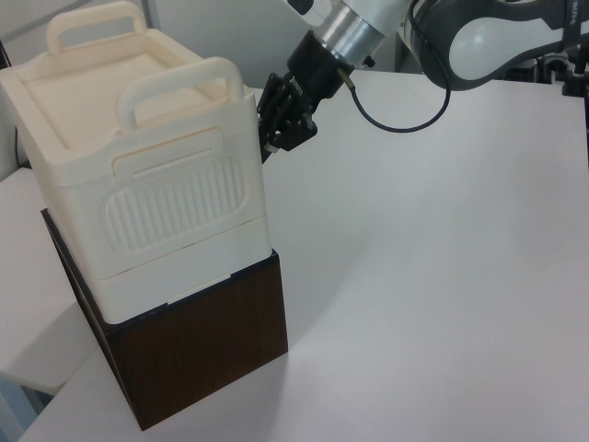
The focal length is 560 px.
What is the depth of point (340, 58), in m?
0.686
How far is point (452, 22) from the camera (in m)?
0.594
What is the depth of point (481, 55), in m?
0.600
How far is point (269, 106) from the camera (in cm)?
75.3
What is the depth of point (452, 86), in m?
0.637
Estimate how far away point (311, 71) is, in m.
0.689
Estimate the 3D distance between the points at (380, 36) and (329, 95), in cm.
9.5
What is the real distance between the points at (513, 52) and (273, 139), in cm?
30.0
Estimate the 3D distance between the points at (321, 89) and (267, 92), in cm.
10.5
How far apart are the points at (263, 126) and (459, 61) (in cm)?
28.2
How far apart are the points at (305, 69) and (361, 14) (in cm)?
9.3
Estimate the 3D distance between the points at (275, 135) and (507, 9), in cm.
30.6
